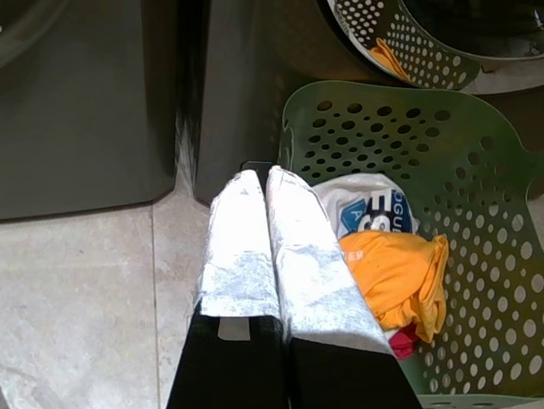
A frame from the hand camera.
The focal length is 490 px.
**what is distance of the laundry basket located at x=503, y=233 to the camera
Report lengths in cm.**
It's roughly 63 centimetres from the lens.

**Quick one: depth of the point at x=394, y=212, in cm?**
Estimated at 73 centimetres.

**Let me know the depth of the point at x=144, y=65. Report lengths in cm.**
It's roughly 58 centimetres from the lens.

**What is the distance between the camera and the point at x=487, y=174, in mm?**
The depth is 666 millimetres.

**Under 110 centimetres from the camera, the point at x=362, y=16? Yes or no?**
Yes.

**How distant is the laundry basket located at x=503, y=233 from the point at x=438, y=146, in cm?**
Around 15 centimetres.

